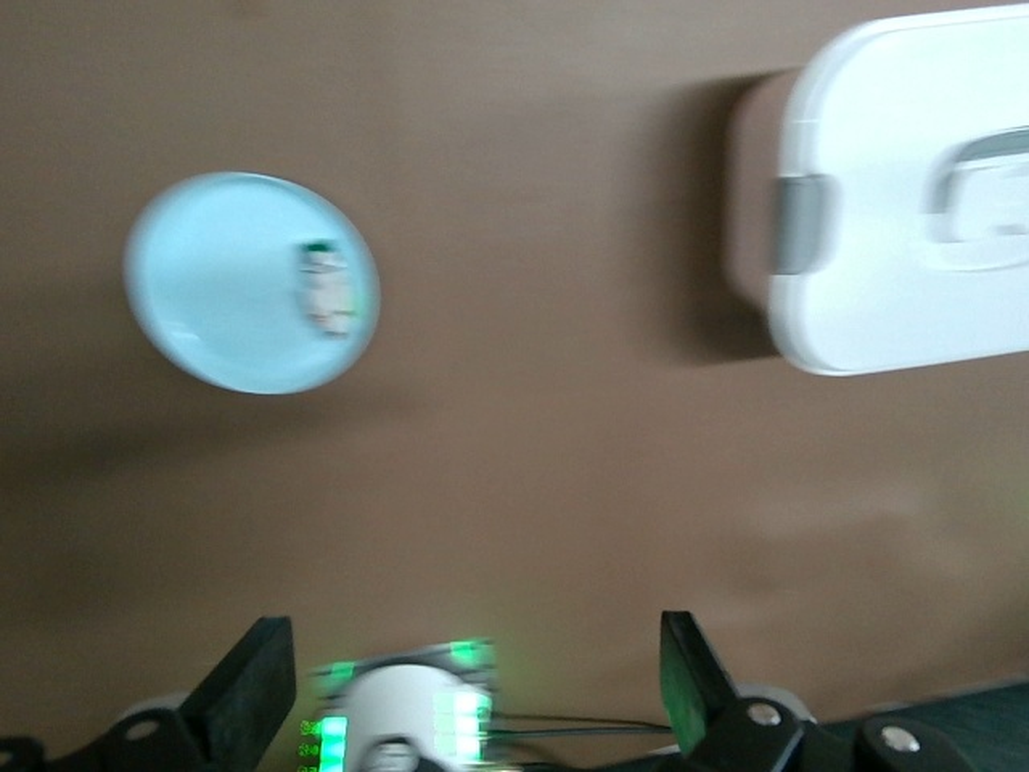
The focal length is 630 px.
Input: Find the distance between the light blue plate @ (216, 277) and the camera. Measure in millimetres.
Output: approx. 516 mm
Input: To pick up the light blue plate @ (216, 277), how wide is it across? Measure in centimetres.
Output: approx. 20.3 cm
